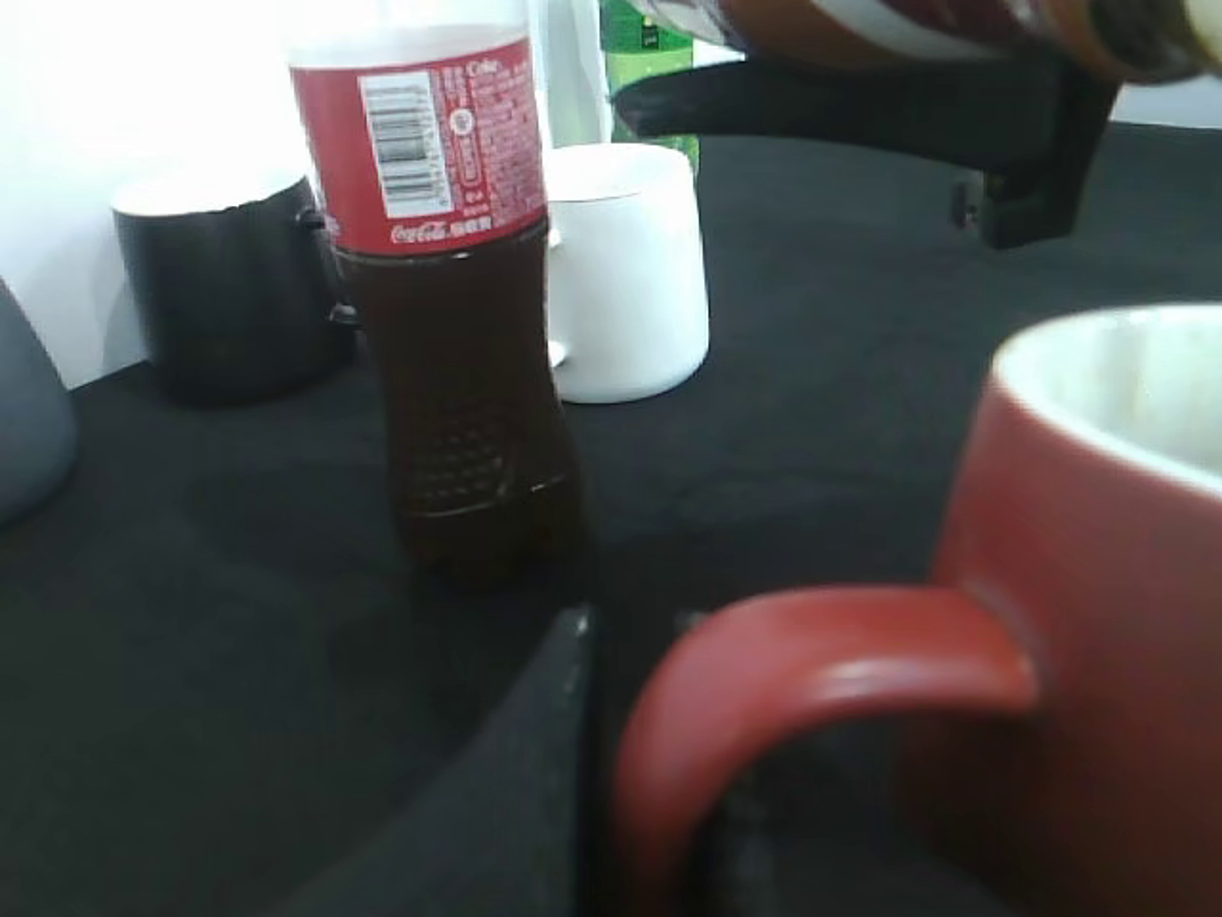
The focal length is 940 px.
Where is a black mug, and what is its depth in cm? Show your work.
Location: (220, 277)
Edges: (137, 308), (319, 257)
Apparent size = √((319 - 137)² + (308 - 257)²) = 189 px
Real size ≈ 7.7 cm
Depth = focal length × real size / apparent size = 940 × 7.7 / 189 = 38.3 cm
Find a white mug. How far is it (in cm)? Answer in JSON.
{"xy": [621, 268], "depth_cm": 35.1}
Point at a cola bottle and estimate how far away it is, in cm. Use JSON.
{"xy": [449, 308], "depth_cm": 23.9}
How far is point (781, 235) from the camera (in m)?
0.516
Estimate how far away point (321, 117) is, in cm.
21.7
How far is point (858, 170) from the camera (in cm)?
60.3
